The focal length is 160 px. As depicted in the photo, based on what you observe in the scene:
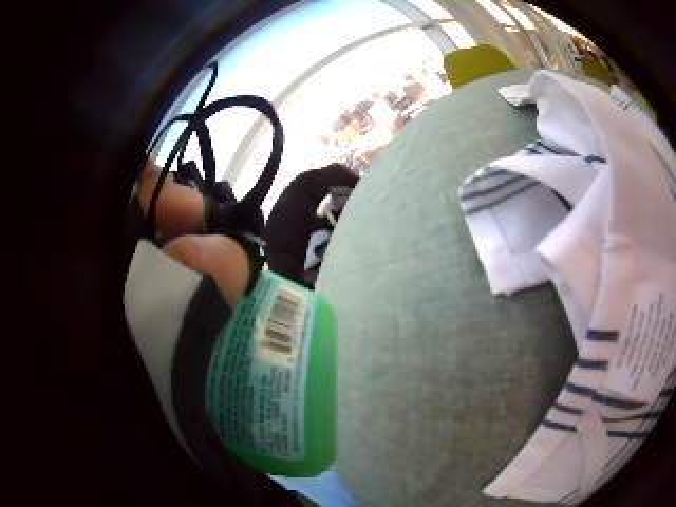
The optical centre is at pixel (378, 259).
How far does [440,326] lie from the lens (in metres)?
0.095

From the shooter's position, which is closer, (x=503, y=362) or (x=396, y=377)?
(x=503, y=362)

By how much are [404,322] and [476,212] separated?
0.312 feet

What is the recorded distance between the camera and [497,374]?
0.189 feet

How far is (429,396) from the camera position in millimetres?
76

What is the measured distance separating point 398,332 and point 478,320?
0.059 meters

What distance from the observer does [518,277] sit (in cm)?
7.0

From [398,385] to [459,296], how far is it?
0.249 ft

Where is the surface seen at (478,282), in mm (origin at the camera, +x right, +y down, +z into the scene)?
(63, 14, 89)

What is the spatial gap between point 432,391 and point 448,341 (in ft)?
0.114

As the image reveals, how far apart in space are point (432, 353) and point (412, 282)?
0.056m

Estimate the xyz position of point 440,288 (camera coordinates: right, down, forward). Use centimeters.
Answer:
(4.3, 2.0, 10.6)

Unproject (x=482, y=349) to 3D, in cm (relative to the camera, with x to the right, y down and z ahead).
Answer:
(5.8, 5.1, 7.1)

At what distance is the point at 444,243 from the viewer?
0.387 feet

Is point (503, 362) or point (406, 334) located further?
point (406, 334)

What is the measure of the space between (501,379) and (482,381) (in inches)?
0.42

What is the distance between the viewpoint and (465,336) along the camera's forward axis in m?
0.081

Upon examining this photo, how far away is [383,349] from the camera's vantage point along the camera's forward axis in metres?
0.116

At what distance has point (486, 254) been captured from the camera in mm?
87

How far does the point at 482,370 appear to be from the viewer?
6.5 centimetres

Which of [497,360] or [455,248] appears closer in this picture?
[497,360]
